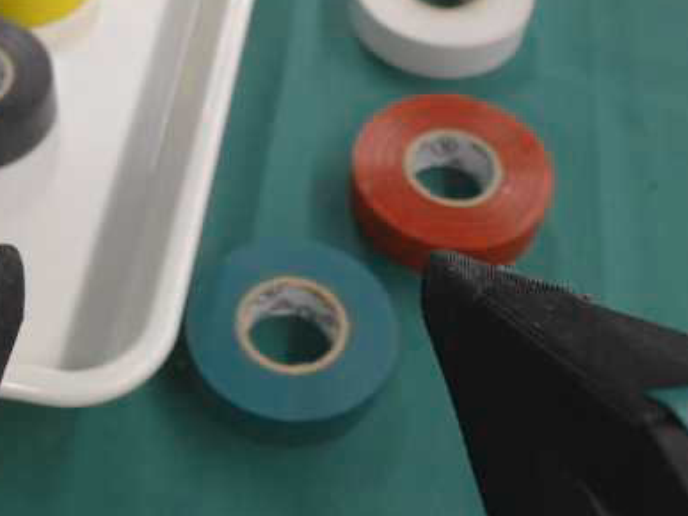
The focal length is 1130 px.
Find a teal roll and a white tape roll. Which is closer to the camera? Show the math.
Teal roll: pixel (308, 282), depth ≈ 37.9 cm
White tape roll: pixel (441, 6), depth ≈ 48.6 cm
Comparison: 37.9 < 48.6
Answer: teal roll
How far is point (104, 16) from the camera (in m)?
0.48
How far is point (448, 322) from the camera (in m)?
0.15
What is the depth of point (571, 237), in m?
0.42
